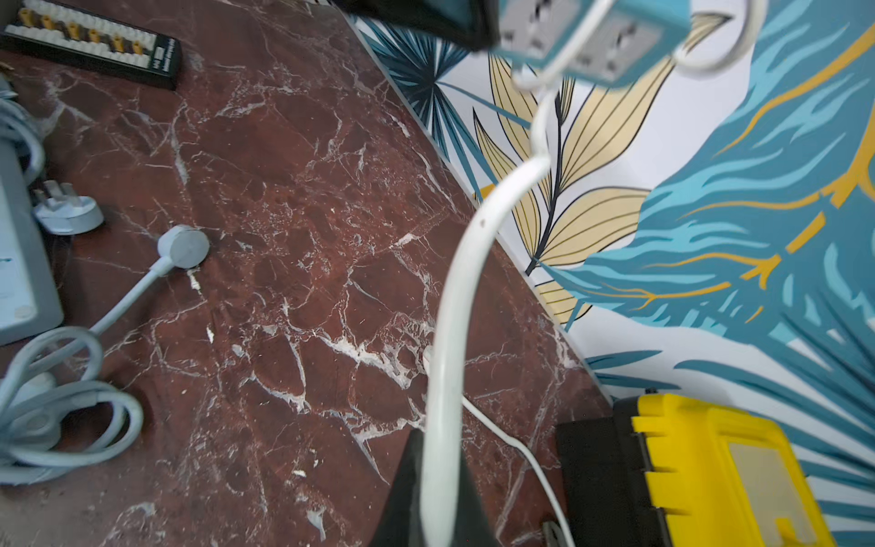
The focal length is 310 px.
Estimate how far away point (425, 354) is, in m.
0.374
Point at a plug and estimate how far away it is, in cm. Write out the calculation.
Pixel: (68, 213)
Endpoints: (68, 183), (68, 234)
Size in the image = 234 - 183 = 51 px
Actual size: about 4.1 cm
Distance from the camera = focal length * actual size / size in the image = 310 * 4.1 / 51 = 24.9 cm
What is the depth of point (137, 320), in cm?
26.7
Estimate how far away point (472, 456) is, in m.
0.348
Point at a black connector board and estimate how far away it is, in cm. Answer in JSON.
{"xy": [98, 52], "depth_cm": 33.2}
